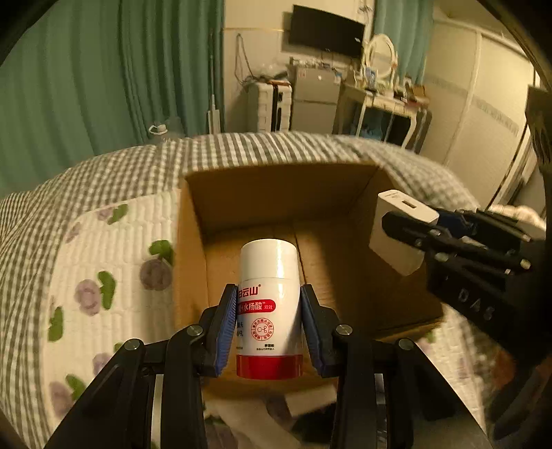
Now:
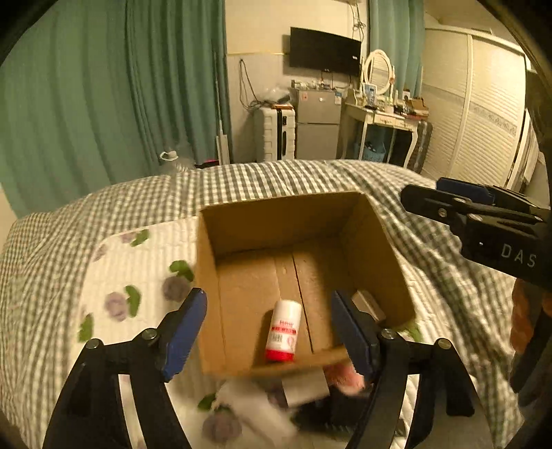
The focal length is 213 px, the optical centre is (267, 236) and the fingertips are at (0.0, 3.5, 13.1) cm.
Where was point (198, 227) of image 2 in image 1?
[182, 197]
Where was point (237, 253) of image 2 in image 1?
[230, 230]
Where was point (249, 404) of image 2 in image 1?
[244, 414]
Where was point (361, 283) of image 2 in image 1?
[375, 270]
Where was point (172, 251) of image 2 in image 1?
[153, 229]
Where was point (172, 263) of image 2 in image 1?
[152, 244]
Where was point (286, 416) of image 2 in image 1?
[286, 427]
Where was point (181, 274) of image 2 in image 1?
[163, 256]
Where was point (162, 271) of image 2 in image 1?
[141, 254]
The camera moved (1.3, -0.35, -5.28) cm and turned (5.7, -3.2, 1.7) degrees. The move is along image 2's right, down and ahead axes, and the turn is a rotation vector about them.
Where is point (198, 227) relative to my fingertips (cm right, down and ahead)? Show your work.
Match in image 1: (182, 197)
Lens distortion: small
Corrected for the turn = (182, 197) rotated by (-5.7, 3.2, -1.7) degrees = (196, 221)
Shift in y = 221 − 227 = -6 px, too small to triangulate
Estimated depth ≈ 22.4 cm
Right of the camera ≈ -7.6 cm
Down from the camera ≈ -1.0 cm
From the fingertips = (right, down, depth) − fingertips = (-7.6, -1.0, 22.4) − (0.0, 3.5, 13.1) = (-7.6, -4.5, 9.3) cm
If I closed now, would that point be between the fingertips? no
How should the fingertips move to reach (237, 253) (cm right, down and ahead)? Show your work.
Match in image 1: (230, 230)
Lens distortion: small
Corrected for the turn = (230, 230) rotated by (-5.7, 3.2, -1.7) degrees = (242, 252)
Shift in x = 242 − 237 = 5 px, too small to triangulate
Estimated depth ≈ 32.9 cm
Right of the camera = (x − centre x) × depth ÷ focal length = (237 − 267) × 32.9 ÷ 213 = -4.6 cm
Down from the camera = (y − centre y) × depth ÷ focal length = (253 − 236) × 32.9 ÷ 213 = 2.6 cm
From the fingertips = (right, down, depth) − fingertips = (-4.6, 2.6, 32.9) − (0.0, 3.5, 13.1) = (-4.6, -0.9, 19.8) cm
If I closed now, would that point be between the fingertips? no
